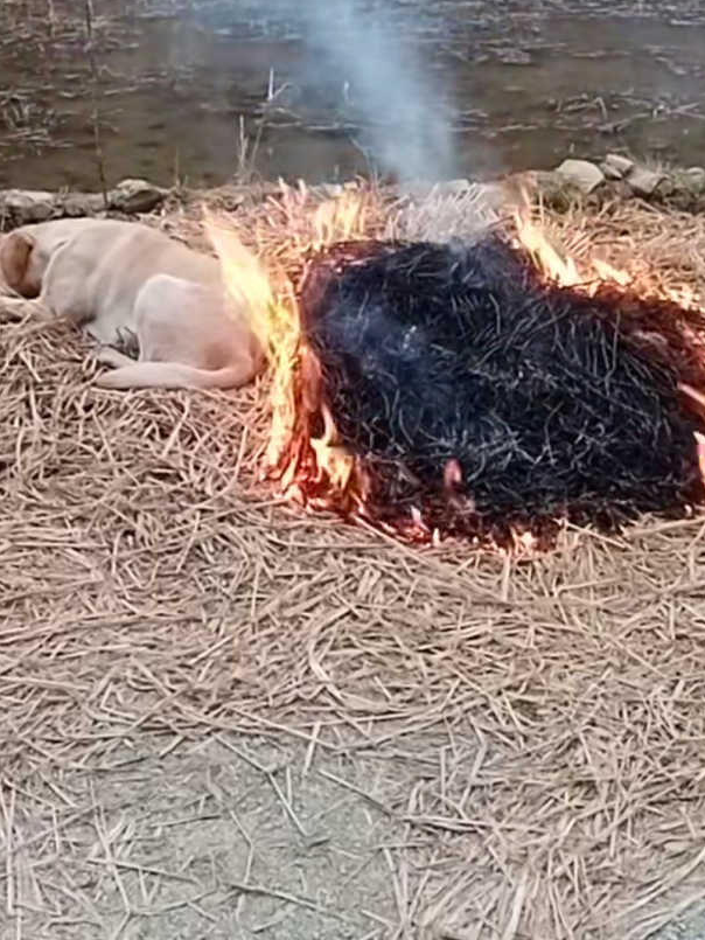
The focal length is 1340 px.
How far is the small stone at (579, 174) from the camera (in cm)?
430.5
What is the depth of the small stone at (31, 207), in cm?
429.3
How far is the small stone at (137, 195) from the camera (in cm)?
421.9
